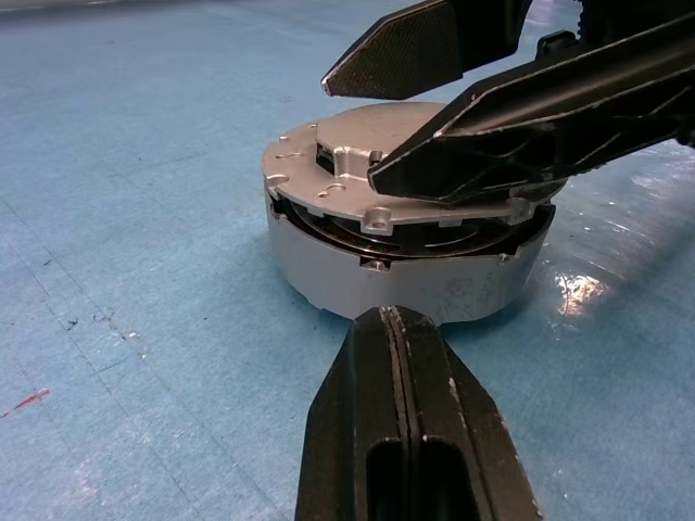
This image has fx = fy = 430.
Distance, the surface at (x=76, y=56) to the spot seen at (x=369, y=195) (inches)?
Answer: 13.7
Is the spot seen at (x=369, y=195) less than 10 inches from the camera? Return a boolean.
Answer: true
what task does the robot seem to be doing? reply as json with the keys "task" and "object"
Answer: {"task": "grasping or handling a part", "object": "round grey metal housing"}
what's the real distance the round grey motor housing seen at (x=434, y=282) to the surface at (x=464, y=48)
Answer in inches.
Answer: 3.5
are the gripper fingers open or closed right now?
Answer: open
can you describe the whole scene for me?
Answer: a round, silvery grey metal part with a dark gap around its middle sits on a scuffed light blue surface. black gripper fingers reach in from the right and the bottom of the view, close to the part. there are some scratches and a small red mark on the surface, and a shiny reflection on the right.
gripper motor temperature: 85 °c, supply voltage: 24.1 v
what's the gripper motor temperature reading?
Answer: 85 °c
